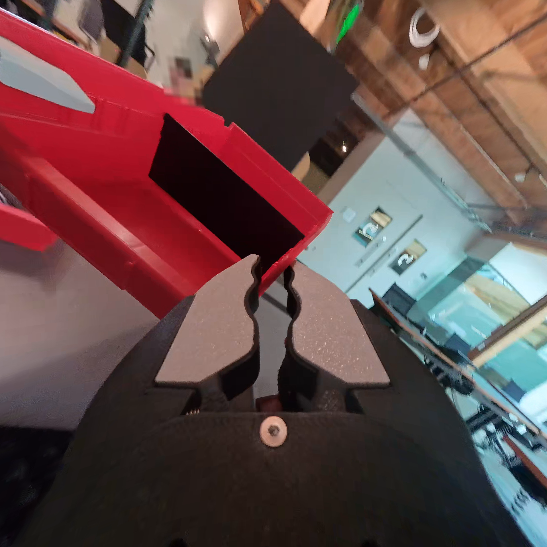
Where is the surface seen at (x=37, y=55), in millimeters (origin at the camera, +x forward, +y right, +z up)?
(141, -145, 135)

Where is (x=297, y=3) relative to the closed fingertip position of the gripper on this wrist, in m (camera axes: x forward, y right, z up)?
(3.317, 0.359, 4.068)

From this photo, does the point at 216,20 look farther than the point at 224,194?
Yes

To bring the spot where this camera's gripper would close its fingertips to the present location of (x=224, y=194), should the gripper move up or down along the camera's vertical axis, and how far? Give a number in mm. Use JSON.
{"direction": "up", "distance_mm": 76}

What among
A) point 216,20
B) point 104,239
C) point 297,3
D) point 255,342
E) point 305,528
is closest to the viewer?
point 305,528

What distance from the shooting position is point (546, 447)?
2911 mm

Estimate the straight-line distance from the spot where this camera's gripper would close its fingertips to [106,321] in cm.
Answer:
25.5

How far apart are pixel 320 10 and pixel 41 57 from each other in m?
3.145

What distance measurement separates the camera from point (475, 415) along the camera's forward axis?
122.14 inches

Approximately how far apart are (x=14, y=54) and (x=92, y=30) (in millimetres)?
3282

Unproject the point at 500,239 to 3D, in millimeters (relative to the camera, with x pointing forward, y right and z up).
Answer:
(4519, 4468, 665)

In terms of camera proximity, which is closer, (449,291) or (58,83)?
(58,83)

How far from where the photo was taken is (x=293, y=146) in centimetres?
57.9

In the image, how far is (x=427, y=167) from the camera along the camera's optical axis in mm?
4104

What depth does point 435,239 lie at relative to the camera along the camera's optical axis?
4926 mm

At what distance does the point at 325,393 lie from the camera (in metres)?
0.066

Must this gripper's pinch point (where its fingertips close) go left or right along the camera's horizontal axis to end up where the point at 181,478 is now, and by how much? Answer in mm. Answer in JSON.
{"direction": "left", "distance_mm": 17}

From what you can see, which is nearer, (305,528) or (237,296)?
(305,528)

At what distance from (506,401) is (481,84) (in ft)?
13.116

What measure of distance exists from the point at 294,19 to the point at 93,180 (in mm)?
659

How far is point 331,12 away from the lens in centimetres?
252.8

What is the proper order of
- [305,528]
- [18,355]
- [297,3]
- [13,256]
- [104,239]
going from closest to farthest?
[305,528] < [104,239] < [18,355] < [13,256] < [297,3]

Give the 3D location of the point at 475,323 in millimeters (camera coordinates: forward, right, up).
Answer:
(4828, 4258, -1046)

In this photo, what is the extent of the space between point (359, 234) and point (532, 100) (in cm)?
282.6

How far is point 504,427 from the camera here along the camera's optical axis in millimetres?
3095

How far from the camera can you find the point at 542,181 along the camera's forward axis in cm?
338.4

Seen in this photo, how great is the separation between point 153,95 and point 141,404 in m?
0.275
